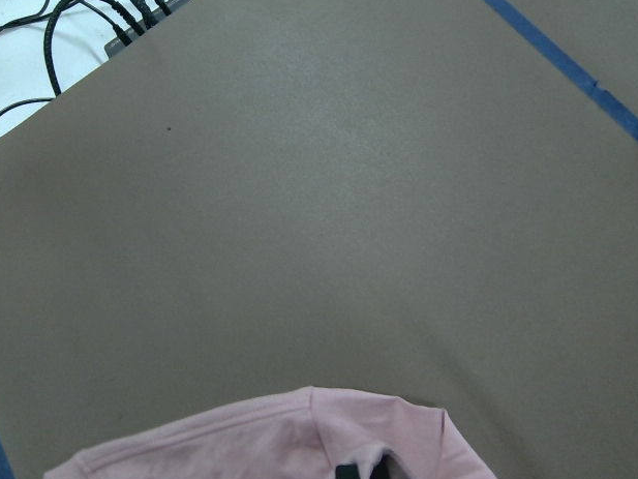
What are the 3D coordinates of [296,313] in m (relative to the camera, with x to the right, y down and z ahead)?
(-0.013, 0.041, 0.265)

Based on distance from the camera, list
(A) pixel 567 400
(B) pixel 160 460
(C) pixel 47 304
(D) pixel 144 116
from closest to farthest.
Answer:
(A) pixel 567 400 < (B) pixel 160 460 < (C) pixel 47 304 < (D) pixel 144 116

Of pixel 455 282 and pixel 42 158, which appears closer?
pixel 455 282

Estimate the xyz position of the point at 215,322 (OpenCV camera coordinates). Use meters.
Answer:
(-0.059, 0.047, 0.271)

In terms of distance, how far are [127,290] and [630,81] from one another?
0.32 metres

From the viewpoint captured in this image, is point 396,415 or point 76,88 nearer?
point 396,415

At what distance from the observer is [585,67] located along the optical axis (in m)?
0.28

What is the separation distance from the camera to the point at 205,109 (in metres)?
0.31

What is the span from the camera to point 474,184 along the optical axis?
0.27 meters

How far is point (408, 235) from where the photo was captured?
10.53 inches

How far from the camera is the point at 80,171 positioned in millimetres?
317

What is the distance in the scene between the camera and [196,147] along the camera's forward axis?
1.007 feet

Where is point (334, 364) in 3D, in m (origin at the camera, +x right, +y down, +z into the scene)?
(0.008, 0.066, 0.254)

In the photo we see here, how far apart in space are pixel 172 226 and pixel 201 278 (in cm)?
4.0

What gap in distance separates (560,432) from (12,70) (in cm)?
56.6

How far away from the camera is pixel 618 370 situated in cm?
23.1

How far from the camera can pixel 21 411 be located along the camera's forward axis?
27.7cm

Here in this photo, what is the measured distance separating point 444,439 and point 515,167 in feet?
0.49

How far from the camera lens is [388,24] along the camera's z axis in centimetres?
30.8

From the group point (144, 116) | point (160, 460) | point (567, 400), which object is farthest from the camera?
point (144, 116)

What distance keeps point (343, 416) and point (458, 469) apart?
5.9cm

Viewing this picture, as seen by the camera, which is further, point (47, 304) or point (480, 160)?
point (47, 304)

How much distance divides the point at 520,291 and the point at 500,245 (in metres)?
0.03
